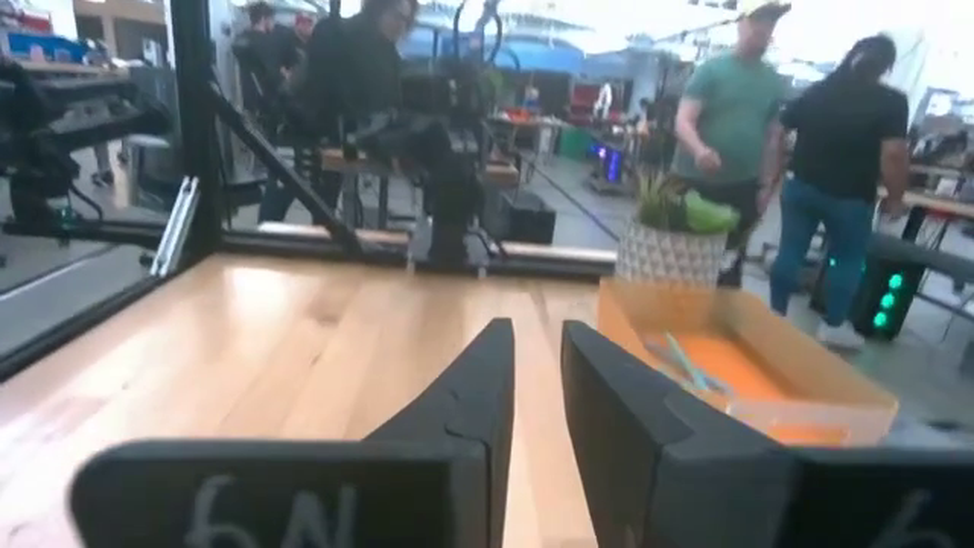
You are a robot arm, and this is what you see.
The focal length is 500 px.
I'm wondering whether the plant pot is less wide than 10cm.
Yes.
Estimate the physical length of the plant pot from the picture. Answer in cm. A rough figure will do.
13
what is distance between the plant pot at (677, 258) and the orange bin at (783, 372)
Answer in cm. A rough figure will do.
18
